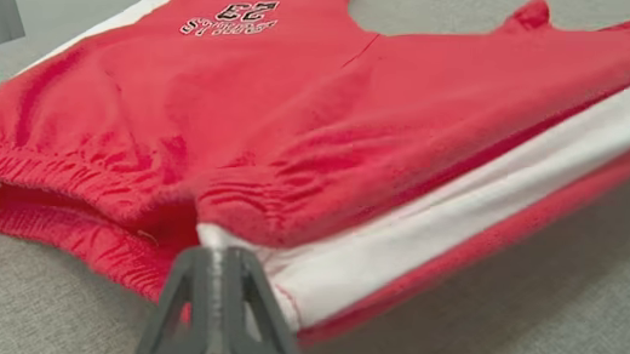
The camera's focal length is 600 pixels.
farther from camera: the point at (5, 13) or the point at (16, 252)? point at (5, 13)
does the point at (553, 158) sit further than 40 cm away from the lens Nope.
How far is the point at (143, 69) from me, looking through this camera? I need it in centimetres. 30.8
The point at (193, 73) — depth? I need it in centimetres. 30.0
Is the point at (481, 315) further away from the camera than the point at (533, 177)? Yep.
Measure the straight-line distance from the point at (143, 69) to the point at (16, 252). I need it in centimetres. 12.9
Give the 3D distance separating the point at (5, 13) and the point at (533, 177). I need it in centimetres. 68.5
